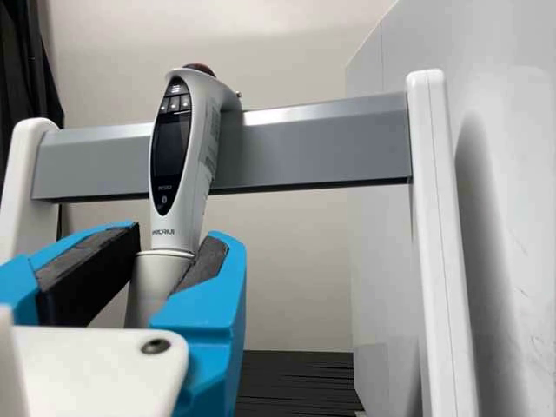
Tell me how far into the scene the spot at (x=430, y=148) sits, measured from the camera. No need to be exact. Around 20 cm.
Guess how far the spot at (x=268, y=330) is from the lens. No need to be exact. Around 93 cm.
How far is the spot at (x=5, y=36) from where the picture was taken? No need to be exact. Around 92 cm.
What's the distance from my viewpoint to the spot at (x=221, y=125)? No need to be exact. Around 23 cm.
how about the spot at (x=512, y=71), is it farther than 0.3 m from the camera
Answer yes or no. No.
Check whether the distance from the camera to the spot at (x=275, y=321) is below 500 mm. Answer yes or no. No.
